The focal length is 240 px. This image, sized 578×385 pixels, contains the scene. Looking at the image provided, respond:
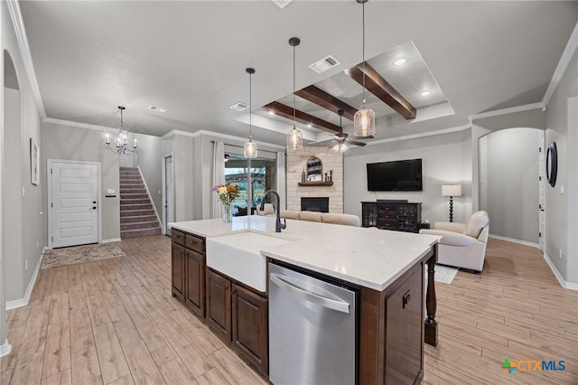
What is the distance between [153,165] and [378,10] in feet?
28.6

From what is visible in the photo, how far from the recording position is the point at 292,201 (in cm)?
822

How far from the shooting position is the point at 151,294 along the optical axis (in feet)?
10.2

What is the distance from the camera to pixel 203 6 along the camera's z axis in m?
2.08

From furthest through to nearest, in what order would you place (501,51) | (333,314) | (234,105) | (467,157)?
1. (467,157)
2. (234,105)
3. (501,51)
4. (333,314)

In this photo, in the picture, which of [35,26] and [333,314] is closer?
[333,314]

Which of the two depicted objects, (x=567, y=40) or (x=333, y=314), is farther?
(x=567, y=40)

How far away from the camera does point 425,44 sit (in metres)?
2.60

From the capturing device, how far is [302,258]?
1.41 m

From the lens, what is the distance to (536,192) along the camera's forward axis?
17.9ft

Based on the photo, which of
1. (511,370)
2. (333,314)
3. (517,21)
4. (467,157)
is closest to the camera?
(333,314)

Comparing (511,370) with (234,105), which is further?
(234,105)

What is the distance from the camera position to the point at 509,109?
4453mm

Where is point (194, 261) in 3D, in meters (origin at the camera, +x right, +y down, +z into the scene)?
(-0.95, 0.70, 2.45)

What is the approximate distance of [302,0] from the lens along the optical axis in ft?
6.52

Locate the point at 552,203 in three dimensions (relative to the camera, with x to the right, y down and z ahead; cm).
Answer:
(410, 18, 379)

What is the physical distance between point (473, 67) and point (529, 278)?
120 inches

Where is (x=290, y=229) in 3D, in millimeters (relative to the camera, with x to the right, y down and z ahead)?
(15, 393, 2613)

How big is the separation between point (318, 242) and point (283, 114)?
12.3 ft

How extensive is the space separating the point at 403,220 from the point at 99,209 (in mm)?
7613

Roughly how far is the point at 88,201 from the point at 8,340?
14.7 feet

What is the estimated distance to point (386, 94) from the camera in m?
4.04

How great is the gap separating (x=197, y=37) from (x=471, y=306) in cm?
413
